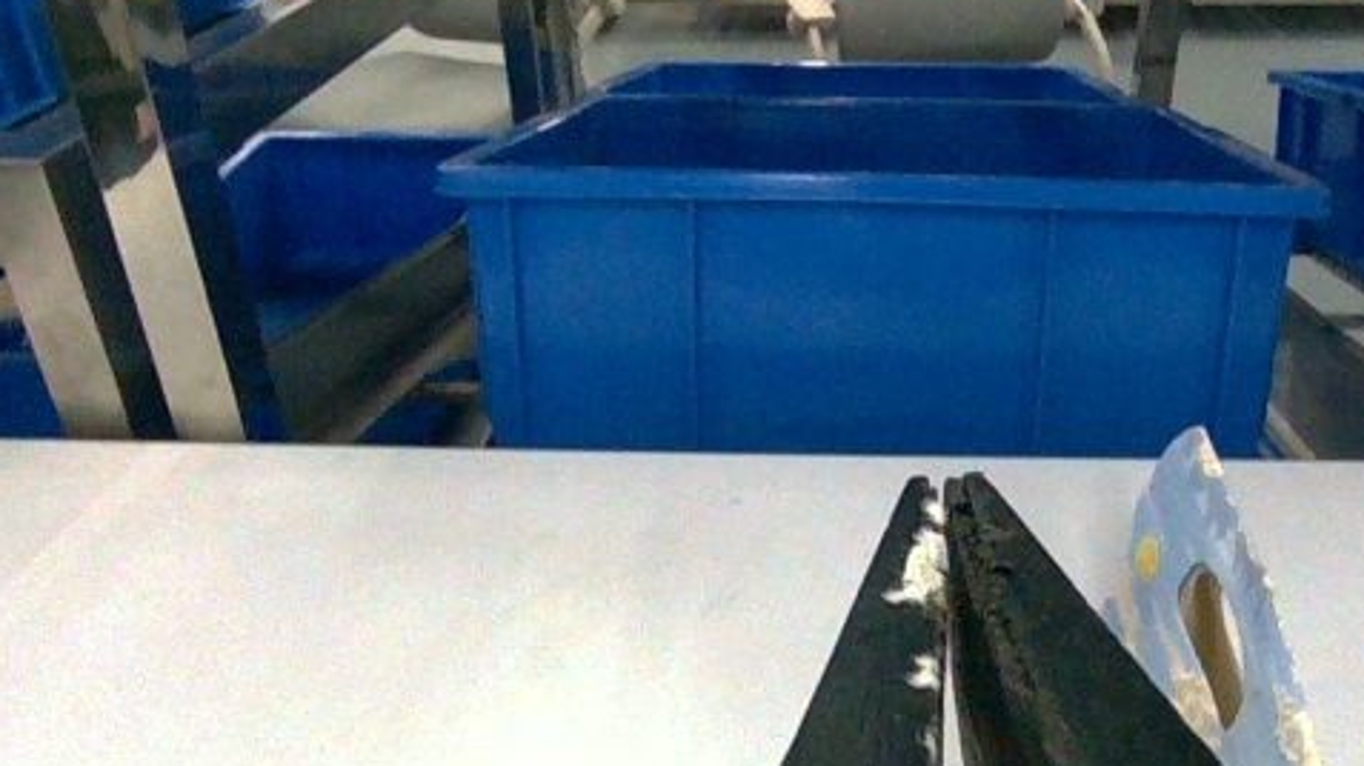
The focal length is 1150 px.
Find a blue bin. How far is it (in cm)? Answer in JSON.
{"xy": [1050, 312], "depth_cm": 61.6}
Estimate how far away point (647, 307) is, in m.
0.62
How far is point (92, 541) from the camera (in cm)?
51.0
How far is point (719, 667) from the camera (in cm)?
45.2
